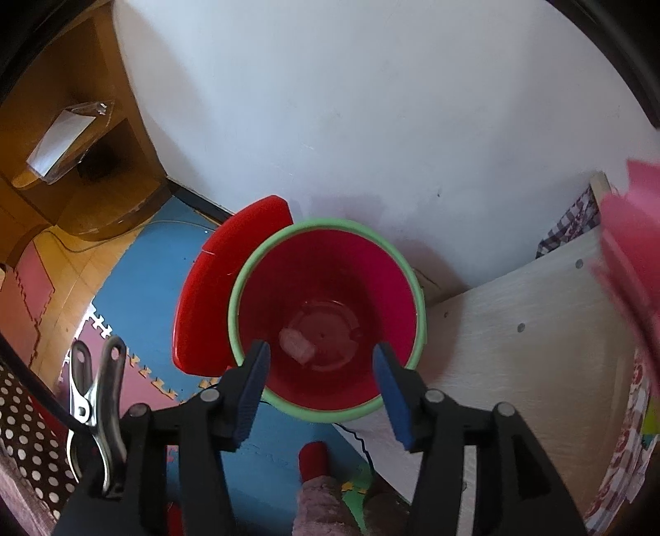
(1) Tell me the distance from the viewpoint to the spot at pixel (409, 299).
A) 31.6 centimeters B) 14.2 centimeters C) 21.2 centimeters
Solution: A
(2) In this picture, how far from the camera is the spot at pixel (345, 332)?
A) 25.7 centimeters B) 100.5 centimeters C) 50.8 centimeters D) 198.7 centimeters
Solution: C
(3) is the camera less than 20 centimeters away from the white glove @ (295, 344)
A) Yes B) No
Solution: B
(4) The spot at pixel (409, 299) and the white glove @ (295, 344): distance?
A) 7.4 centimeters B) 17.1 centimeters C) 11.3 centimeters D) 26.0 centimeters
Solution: D
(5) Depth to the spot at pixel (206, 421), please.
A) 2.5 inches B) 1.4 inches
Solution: A
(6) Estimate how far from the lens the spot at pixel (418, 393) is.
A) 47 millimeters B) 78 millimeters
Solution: B
